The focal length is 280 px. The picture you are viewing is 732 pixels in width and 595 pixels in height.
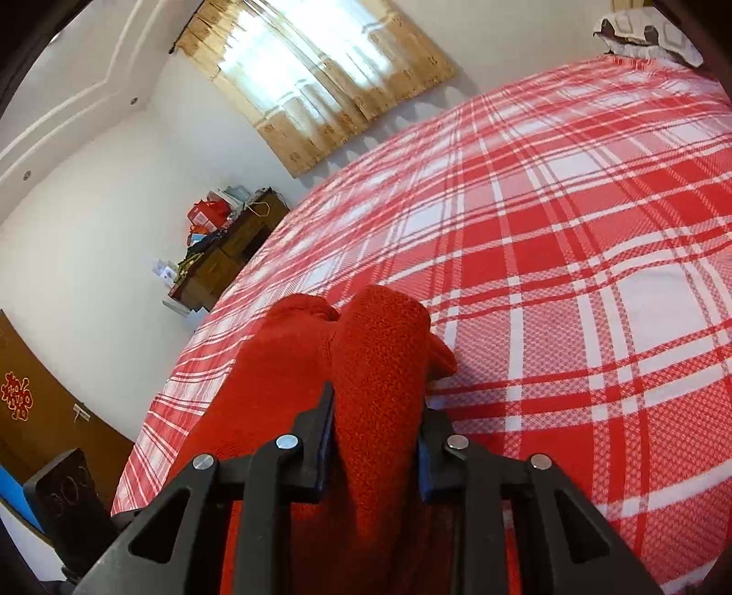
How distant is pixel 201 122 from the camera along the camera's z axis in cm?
177.8

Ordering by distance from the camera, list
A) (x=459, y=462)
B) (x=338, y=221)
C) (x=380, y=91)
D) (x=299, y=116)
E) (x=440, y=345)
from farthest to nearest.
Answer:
1. (x=299, y=116)
2. (x=380, y=91)
3. (x=338, y=221)
4. (x=440, y=345)
5. (x=459, y=462)

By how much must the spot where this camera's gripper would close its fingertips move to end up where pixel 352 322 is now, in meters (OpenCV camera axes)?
(-0.007, -0.034, -0.019)

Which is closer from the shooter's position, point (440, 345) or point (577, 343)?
point (577, 343)

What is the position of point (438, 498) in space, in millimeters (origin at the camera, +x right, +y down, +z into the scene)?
(19, 49, 62)

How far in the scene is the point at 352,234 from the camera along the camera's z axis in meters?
0.389

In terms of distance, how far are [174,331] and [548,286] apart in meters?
2.417

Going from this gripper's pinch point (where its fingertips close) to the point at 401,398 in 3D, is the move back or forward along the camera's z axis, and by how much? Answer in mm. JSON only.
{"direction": "back", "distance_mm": 42}

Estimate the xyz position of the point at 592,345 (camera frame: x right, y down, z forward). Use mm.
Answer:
(99, 13, 95)

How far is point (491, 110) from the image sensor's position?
0.440 metres

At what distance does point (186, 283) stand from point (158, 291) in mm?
447

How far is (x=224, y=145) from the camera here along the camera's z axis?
6.428 feet

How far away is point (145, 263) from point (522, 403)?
2551 millimetres

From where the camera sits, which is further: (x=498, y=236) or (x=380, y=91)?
(x=380, y=91)

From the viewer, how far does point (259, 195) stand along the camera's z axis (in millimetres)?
2129

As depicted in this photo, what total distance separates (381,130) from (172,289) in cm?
193.9

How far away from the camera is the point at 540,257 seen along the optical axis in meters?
0.144

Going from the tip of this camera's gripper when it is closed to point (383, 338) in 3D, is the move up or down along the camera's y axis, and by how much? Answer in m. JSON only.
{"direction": "up", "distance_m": 0.029}

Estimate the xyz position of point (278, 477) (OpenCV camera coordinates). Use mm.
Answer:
(-23, 41, 61)

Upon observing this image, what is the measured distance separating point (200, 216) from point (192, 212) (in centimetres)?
10.3

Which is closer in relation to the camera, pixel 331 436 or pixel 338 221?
pixel 331 436

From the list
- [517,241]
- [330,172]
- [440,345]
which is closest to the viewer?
[440,345]

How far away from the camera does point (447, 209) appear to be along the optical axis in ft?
0.833

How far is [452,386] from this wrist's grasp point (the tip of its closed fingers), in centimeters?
4.1

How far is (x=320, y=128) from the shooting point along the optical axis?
1.661 meters

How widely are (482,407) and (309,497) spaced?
0.283ft

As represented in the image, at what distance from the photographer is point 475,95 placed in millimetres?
1234
